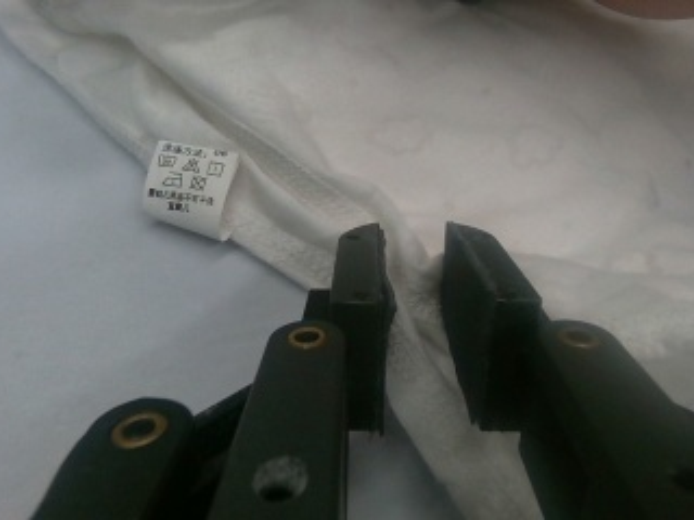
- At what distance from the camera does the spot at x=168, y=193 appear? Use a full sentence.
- From the lens, the spot at x=168, y=193 is about 10.5 cm away.
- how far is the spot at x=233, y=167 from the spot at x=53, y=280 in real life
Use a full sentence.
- The spot at x=53, y=280 and the spot at x=233, y=167 sit about 4.6 cm from each other.
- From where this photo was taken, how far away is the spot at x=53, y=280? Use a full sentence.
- Measured from the camera, the spot at x=53, y=280 is 10.3 cm away.
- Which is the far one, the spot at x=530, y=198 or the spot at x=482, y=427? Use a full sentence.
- When the spot at x=530, y=198 and the spot at x=482, y=427 are compared by camera distance, the farther is the spot at x=530, y=198.
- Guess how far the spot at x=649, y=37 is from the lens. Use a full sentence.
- From the lens, the spot at x=649, y=37 is about 17.0 cm away.
